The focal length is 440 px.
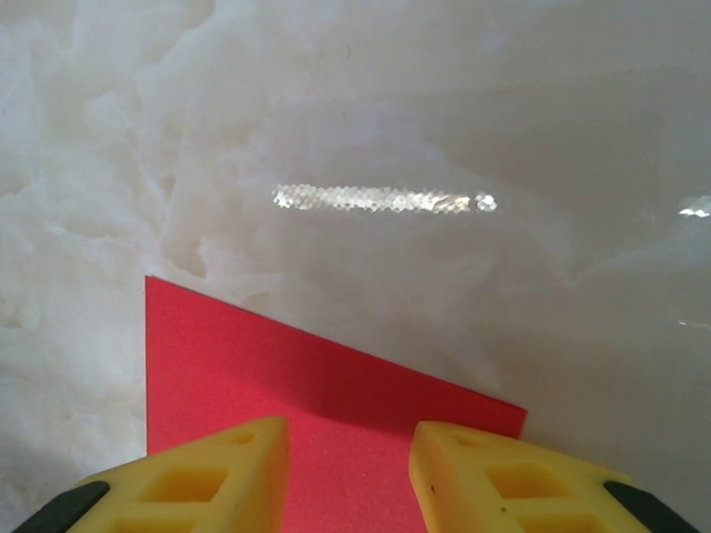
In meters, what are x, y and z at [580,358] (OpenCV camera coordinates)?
(0.038, 0.015, 0.073)

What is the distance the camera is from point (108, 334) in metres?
0.122

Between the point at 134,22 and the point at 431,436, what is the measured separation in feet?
0.347

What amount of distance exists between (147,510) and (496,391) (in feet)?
0.195

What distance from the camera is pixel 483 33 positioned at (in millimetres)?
68

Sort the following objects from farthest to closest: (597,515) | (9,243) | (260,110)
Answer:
1. (9,243)
2. (260,110)
3. (597,515)

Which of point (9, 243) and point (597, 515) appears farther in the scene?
point (9, 243)

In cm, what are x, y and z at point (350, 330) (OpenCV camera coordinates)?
(-0.1, 1.2, 9.0)

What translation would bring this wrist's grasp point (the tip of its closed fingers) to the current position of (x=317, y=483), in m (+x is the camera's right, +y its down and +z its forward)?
(-0.010, 0.015, 0.010)

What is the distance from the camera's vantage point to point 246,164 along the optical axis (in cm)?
9.1

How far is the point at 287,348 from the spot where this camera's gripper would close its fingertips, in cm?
2.5

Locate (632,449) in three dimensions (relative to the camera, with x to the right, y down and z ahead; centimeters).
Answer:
(4.7, 3.0, 7.3)

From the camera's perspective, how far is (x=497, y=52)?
6.8 cm

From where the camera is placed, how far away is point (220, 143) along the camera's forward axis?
9.2 centimetres

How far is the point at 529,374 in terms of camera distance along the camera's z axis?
0.254ft

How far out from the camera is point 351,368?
9.2 centimetres

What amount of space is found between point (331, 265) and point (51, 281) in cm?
9.3

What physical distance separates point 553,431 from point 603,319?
0.075ft

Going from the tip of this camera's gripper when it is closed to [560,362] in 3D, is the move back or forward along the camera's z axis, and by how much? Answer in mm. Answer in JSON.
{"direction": "back", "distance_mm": 19}

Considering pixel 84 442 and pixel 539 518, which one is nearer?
pixel 539 518

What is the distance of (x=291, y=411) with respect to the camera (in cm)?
10.2

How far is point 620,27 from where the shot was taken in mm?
61

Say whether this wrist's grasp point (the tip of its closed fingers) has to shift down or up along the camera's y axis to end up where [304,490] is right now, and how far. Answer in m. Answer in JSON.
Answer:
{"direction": "down", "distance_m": 0.018}

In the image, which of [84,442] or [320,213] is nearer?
[320,213]

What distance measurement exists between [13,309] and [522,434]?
154 millimetres

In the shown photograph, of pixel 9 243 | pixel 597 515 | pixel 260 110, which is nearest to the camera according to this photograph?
pixel 597 515

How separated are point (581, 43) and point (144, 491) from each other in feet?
0.299
